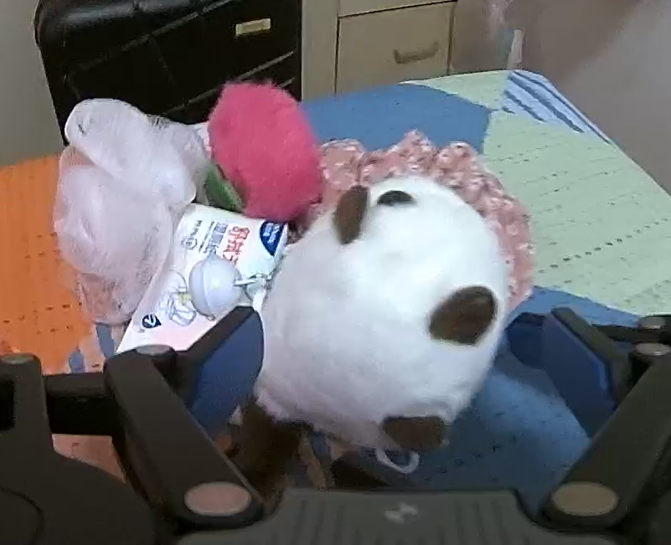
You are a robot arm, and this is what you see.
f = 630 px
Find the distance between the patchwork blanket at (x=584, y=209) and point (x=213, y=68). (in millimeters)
597 mm
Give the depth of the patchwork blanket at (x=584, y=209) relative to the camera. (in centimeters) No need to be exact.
28 cm
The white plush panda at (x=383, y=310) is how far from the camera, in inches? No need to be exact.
6 in
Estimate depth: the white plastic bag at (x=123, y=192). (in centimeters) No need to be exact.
20 cm
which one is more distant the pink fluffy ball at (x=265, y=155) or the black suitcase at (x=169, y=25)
The black suitcase
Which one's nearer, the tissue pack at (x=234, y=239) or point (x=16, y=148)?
The tissue pack at (x=234, y=239)
